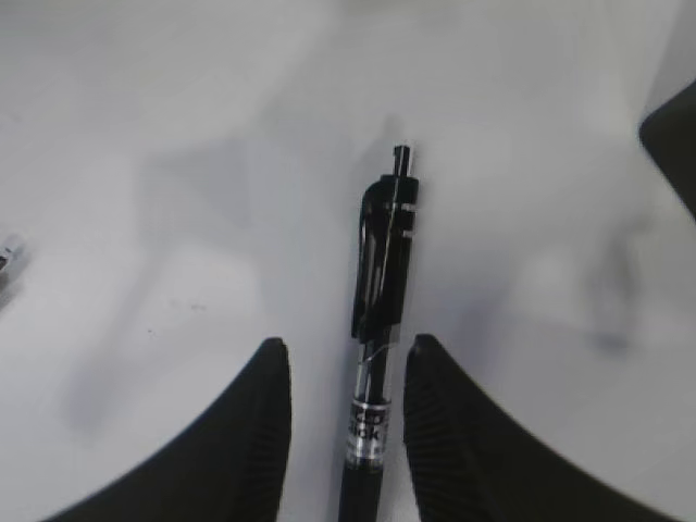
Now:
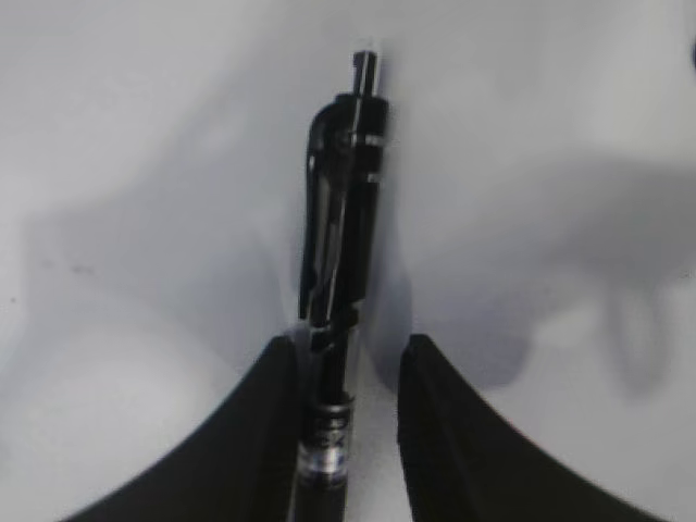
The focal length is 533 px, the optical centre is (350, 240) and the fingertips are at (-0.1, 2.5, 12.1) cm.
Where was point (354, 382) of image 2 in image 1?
[390, 388]
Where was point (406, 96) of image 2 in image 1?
[432, 175]
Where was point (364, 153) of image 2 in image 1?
[400, 216]
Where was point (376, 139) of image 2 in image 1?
[409, 206]
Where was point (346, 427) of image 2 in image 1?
[381, 424]
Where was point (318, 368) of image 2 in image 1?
[364, 376]
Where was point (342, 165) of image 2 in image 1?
[384, 225]
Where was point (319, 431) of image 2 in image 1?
[360, 424]
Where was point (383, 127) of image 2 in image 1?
[415, 197]
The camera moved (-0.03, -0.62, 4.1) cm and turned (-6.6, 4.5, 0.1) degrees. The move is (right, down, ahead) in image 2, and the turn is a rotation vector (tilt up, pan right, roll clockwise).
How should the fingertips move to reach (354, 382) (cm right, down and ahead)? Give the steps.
In image 1: (390, 388)
Lens distortion: small
Corrected for the turn = (390, 388) rotated by (6.6, -4.5, -0.1) degrees = (348, 323)
Shift in y = 323 - 382 = -59 px
Pixels from centre = 323 - 240 = 83 px
Depth = (focal length * move down - pixels from centre * move ahead) / shift = (533 * (-0.62) - 83 * 4.1) / (-59) = (-330.46 - 340.3) / (-59) = -670.76 / (-59) = 11.4 cm
Right of the camera = (x - centre x) * depth / focal length = (354 - 350) * 11.4 / 533 = 0.1 cm
Down from the camera = (y - centre y) * depth / focal length = (382 - 240) * 11.4 / 533 = 3.0 cm
Offset = (right, down, depth) - fingertips = (0.1, 3.0, 11.4) - (-0.1, 2.5, 12.1) = (0.2, 0.5, -0.7) cm
If I closed now, would that point be between the fingertips? yes
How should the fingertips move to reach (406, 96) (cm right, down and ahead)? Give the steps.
In image 1: (432, 175)
Lens distortion: small
Corrected for the turn = (432, 175) rotated by (6.6, -4.5, -0.1) degrees = (391, 112)
Shift in y = 112 - 96 = 16 px
Pixels from centre = 112 - 240 = -128 px
Depth = (focal length * move down - pixels from centre * move ahead) / shift = (533 * (-0.62) - (-128) * 4.1) / 16 = (-330.46 - (-524.8)) / 16 = 194.34 / 16 = 12.1 cm
Right of the camera = (x - centre x) * depth / focal length = (406 - 350) * 12.1 / 533 = 1.3 cm
Down from the camera = (y - centre y) * depth / focal length = (96 - 240) * 12.1 / 533 = -3.3 cm
Offset = (right, down, depth) - fingertips = (1.3, -3.3, 12.1) - (-0.1, 2.5, 12.1) = (1.4, -5.8, 0.0) cm
If I closed now, would that point be between the fingertips? no
